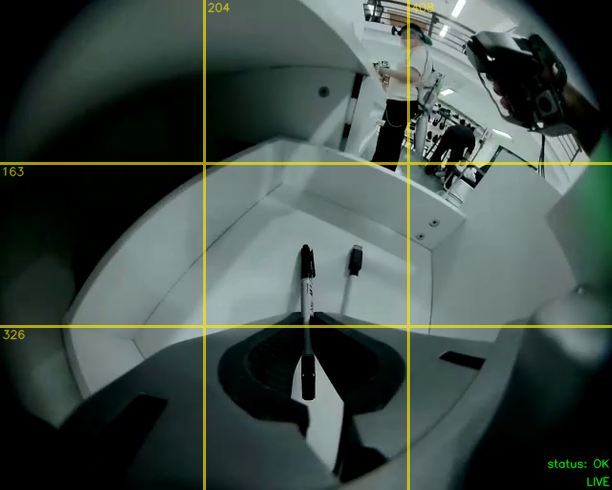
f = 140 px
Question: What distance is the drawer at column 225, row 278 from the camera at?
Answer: about 5.3 in

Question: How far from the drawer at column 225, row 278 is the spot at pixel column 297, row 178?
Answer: about 6.9 in

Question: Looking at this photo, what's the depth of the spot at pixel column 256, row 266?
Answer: about 5.8 in

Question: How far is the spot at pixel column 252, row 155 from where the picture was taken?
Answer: about 5.9 in

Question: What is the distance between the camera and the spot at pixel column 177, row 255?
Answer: about 4.5 in

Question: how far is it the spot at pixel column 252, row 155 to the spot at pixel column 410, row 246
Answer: about 9.6 in

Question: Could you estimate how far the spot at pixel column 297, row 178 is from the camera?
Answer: about 8.5 in

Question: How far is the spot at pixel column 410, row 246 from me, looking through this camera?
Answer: about 7.3 in

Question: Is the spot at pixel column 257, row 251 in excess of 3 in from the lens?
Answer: yep

